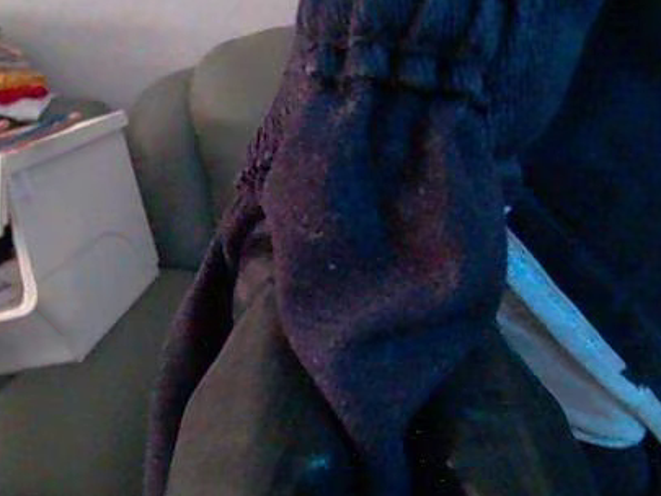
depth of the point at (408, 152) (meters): 0.07
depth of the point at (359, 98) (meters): 0.07
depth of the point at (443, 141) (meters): 0.06
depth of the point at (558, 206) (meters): 0.10
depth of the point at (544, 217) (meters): 0.10
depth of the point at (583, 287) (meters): 0.11
